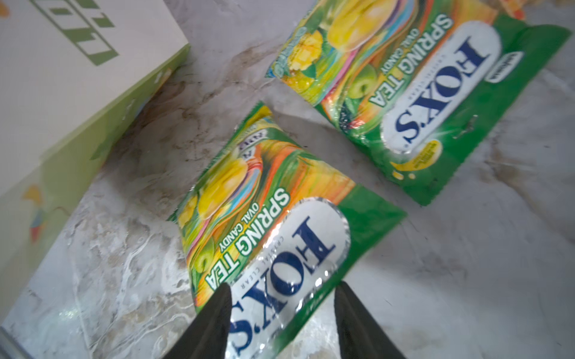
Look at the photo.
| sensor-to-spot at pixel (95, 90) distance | 11.2 centimetres |
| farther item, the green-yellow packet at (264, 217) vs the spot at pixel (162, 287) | The spot at pixel (162, 287) |
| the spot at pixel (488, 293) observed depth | 13.4 centimetres |
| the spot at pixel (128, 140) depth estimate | 24.0 centimetres |
